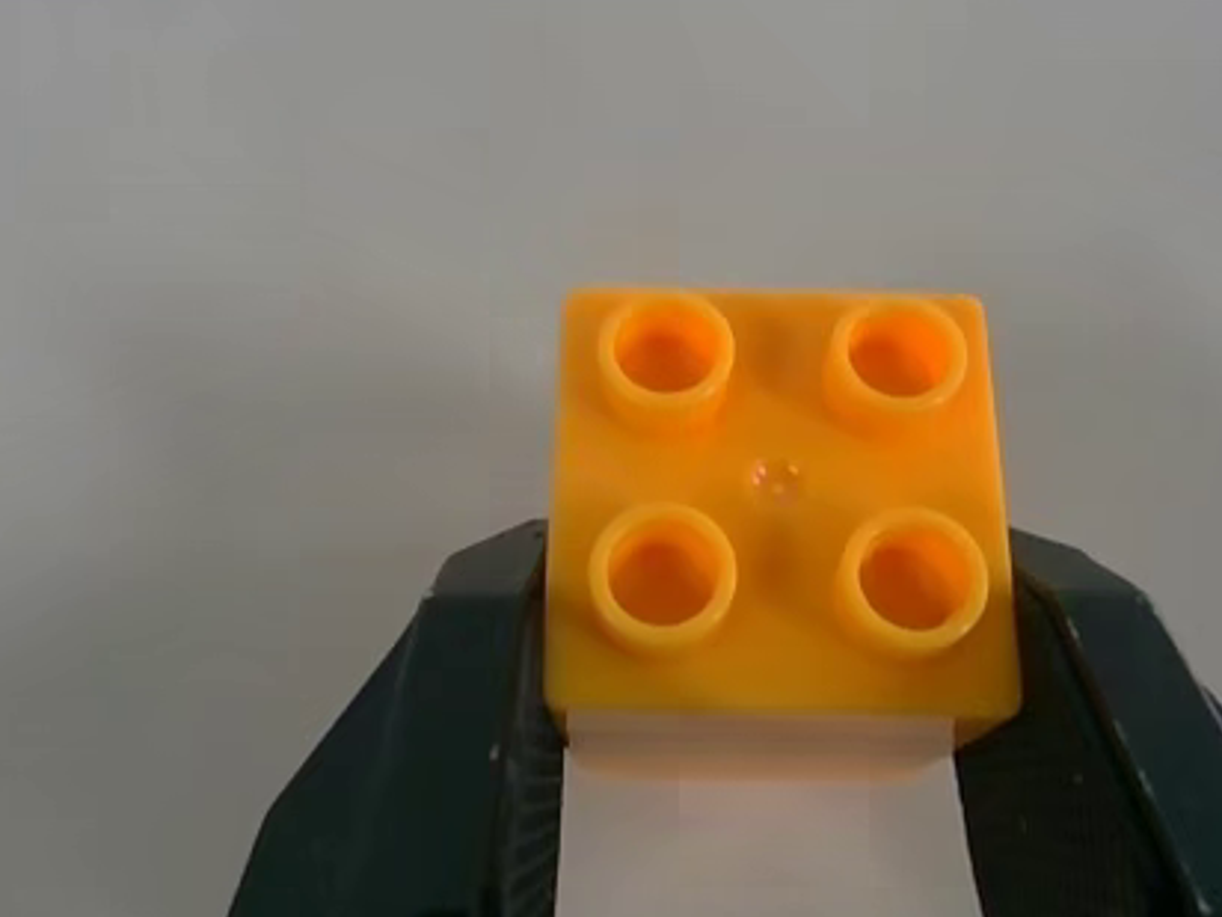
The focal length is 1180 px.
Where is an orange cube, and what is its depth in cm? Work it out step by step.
Position in the image: (781, 526)
Opposite edges: (549, 525), (1005, 532)
Apparent span = √((1005 − 549)² + (532 − 525)²) = 456 px
Physical span ≈ 3.3 cm
Distance = focal length × physical span / apparent span = 1180 × 3.3 / 456 = 8.5 cm
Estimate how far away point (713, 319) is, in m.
0.088
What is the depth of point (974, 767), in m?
0.090
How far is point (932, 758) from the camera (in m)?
0.096
